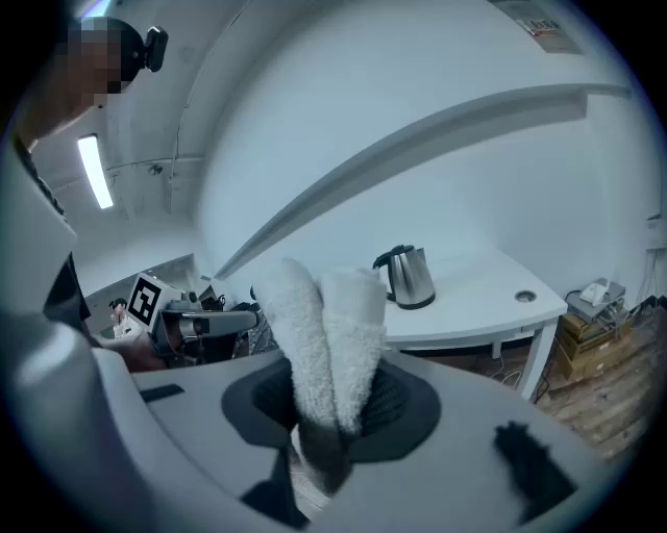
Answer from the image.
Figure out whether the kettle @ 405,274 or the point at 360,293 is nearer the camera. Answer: The point at 360,293
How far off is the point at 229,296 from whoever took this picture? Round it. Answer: Approximately 283 centimetres
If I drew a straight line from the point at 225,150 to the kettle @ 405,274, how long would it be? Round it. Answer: Approximately 210 centimetres
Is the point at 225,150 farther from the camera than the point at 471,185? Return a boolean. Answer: True
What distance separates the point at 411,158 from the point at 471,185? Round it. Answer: Approximately 34 centimetres
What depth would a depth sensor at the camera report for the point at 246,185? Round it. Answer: Approximately 127 centimetres
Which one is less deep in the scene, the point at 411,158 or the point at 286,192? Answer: The point at 411,158
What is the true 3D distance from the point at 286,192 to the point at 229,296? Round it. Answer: Approximately 277 centimetres
